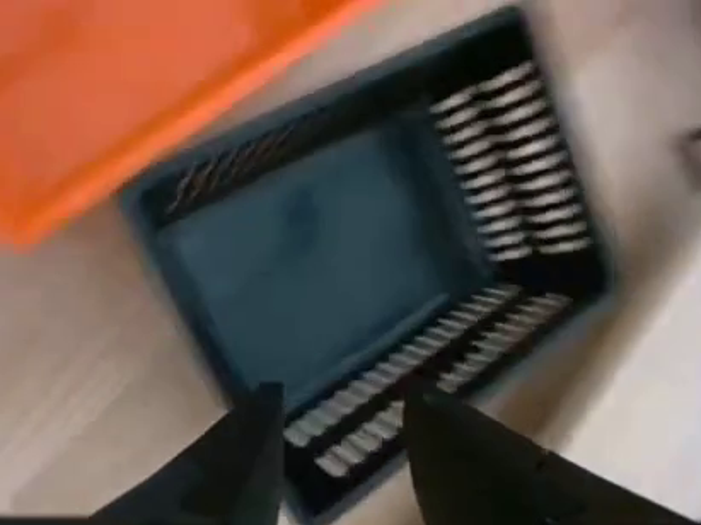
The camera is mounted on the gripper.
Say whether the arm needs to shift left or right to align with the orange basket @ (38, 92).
Left.
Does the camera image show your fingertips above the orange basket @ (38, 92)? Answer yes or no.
No.
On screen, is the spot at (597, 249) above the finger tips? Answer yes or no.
Yes.
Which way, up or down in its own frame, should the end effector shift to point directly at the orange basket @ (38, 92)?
Up.
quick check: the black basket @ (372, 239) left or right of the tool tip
Right.
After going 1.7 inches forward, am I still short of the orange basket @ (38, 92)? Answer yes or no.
Yes.
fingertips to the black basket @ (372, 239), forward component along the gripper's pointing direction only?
Approx. 4.6 inches.
